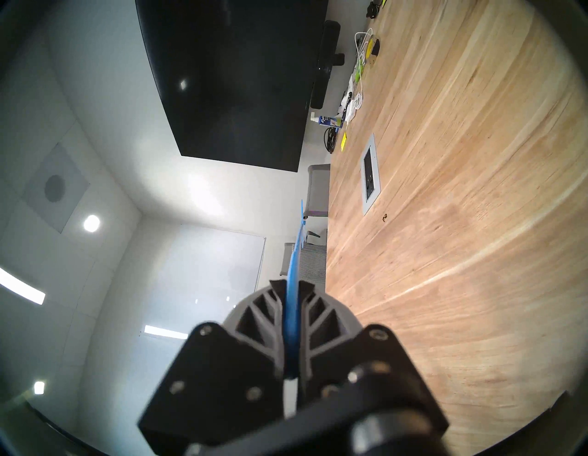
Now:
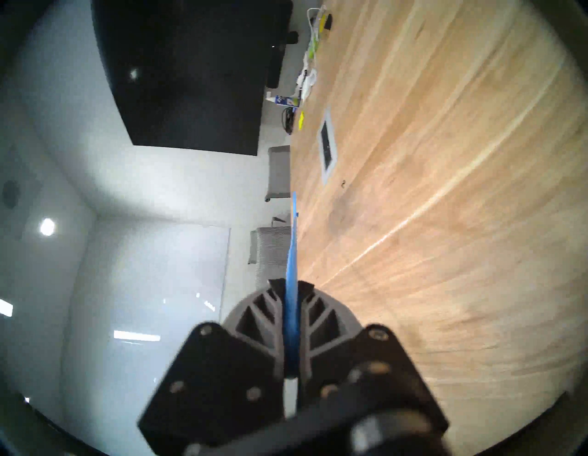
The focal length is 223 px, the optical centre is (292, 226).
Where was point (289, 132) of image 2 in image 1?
[331, 151]
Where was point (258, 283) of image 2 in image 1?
hidden
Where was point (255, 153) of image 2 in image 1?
[295, 169]
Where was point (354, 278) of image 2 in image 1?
[389, 317]
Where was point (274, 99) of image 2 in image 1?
[318, 120]
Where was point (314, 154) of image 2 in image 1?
[355, 178]
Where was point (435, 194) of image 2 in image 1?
[478, 252]
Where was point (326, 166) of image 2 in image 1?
[368, 195]
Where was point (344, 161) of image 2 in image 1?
[387, 194]
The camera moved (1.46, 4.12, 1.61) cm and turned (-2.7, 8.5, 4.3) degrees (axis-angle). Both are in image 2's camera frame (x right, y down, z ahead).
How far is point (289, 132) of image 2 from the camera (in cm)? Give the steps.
In image 1: (331, 151)
Lens distortion: small
Corrected for the turn = (331, 151) rotated by (2.7, -8.5, -4.3) degrees = (292, 139)
Parallax in y = 139 - 132 = 7 px, too small to triangulate
Estimated depth ~ 147.1 cm
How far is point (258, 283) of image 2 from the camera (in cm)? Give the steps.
In image 1: hidden, so can't triangulate
Estimated depth ~ 122.6 cm
